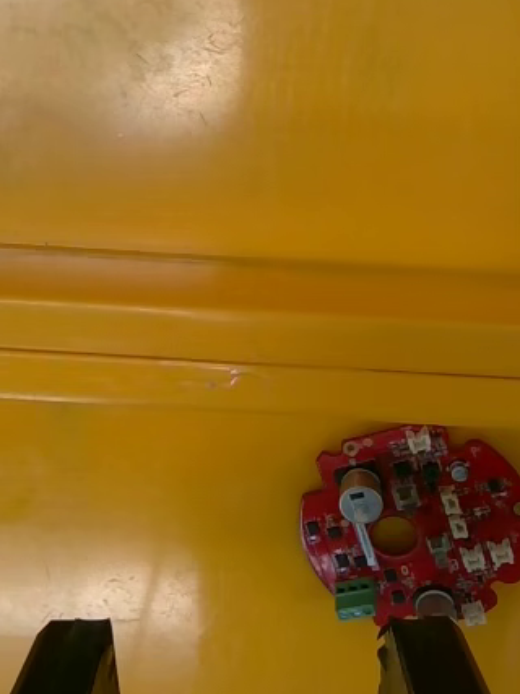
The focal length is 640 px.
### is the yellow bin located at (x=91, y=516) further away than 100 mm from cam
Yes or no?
Yes

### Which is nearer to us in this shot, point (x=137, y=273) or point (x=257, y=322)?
Point (x=257, y=322)

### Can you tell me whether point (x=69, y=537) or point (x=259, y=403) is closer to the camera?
Point (x=259, y=403)

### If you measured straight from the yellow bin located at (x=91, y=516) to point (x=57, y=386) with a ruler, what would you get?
~102 mm

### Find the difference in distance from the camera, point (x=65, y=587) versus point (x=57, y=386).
~92 mm

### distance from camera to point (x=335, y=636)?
~280 mm

